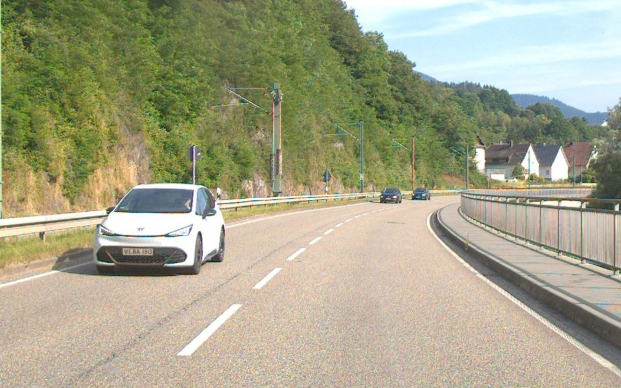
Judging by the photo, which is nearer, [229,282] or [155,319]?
[155,319]

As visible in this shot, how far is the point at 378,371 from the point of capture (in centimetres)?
804

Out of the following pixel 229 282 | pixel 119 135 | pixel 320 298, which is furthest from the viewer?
pixel 119 135

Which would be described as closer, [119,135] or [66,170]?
[66,170]

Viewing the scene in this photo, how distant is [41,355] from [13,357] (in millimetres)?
272

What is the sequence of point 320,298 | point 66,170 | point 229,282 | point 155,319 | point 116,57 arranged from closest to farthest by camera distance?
point 155,319 → point 320,298 → point 229,282 → point 66,170 → point 116,57

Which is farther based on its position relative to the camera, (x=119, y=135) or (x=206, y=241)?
(x=119, y=135)

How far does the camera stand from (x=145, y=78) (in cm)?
6165

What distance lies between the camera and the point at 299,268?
724 inches

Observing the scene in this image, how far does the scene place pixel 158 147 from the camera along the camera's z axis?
66.0m

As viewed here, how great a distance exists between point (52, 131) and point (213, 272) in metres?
32.2

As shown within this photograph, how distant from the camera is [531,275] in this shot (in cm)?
1566

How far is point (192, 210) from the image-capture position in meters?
18.2

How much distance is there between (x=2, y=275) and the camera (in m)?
15.9

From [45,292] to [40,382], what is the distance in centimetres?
647

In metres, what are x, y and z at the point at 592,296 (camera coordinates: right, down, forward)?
(3.71, 1.28, 12.28)

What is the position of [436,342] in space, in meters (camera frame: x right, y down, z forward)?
(1.28, 1.44, 9.64)

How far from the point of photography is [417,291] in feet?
47.8

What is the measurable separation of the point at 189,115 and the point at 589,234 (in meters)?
56.5

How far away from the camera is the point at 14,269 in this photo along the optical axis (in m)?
16.5

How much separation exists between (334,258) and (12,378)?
537 inches

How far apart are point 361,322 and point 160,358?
3.09m

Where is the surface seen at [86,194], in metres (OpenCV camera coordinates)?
(-11.14, 0.01, 48.72)
